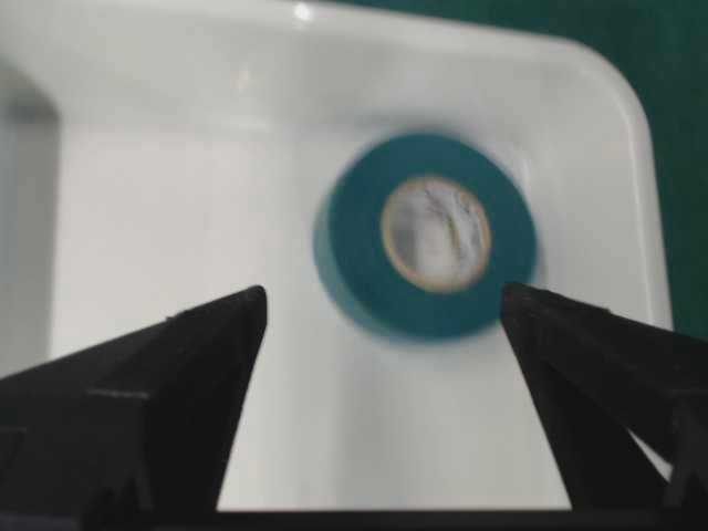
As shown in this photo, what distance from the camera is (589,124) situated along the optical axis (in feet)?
0.78

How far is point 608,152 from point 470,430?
102 mm

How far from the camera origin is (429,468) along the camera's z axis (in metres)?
0.23

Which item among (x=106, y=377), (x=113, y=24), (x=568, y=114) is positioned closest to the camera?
(x=106, y=377)

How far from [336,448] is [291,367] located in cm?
2.9

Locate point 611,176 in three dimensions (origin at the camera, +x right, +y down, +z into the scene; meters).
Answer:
(0.085, -0.032, 0.233)

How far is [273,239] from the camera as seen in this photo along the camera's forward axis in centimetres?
23.0

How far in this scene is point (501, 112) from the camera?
245mm

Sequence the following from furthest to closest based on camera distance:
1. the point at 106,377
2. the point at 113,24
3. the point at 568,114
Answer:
the point at 568,114 > the point at 113,24 > the point at 106,377

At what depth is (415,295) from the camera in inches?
8.56

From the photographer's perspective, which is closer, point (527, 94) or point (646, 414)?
point (646, 414)

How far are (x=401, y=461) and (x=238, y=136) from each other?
0.383 ft

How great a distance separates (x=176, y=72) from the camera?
21.1 cm

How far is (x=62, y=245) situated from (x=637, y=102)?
184 mm

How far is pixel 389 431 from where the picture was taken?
0.23 metres

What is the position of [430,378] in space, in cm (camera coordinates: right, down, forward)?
(2.7, 3.4, 23.7)

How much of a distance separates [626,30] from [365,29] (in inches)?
5.60

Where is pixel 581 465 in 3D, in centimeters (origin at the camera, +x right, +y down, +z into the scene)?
(4.0, 3.3, 12.4)

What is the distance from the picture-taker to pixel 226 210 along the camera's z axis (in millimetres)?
227

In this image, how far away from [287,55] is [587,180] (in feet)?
0.35

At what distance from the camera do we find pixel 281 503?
0.21 m

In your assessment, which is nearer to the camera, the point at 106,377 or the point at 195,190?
the point at 106,377
